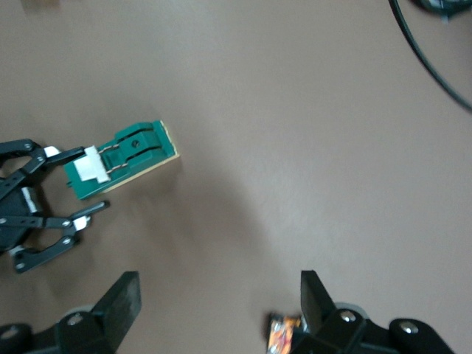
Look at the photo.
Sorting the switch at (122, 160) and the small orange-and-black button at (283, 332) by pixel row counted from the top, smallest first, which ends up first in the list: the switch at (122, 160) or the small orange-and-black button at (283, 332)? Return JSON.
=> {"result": "the switch"}
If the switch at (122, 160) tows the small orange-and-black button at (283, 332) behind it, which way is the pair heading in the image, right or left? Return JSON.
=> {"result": "left"}
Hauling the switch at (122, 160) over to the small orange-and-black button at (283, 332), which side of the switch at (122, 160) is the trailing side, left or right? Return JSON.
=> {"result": "left"}
